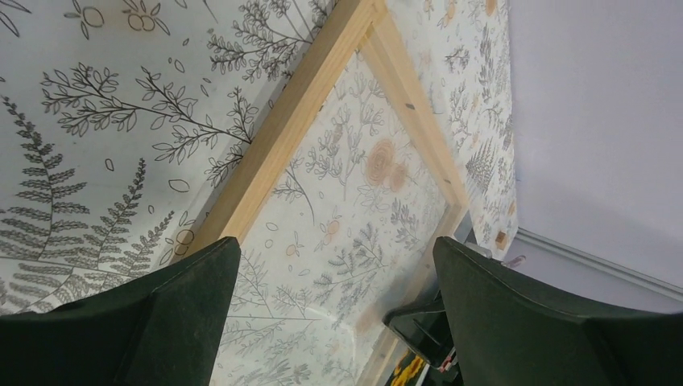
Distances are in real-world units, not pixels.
Distance (the point at (392, 241), the point at (298, 279))	13.3 centimeters
Distance (the point at (407, 19), the point at (502, 215))	62.5 centimeters
Distance (the point at (142, 68), the point at (536, 276))	111.7 centimeters
the point at (407, 19) z-depth	24.1 centimeters
greater camera distance (the point at (392, 241), the point at (298, 279))	The point at (392, 241)
depth reading for the point at (536, 276)	100.1 centimeters
closer to camera (the point at (155, 298) vs the point at (142, 68))	The point at (155, 298)
the point at (502, 215) camera distance	76.0 centimeters
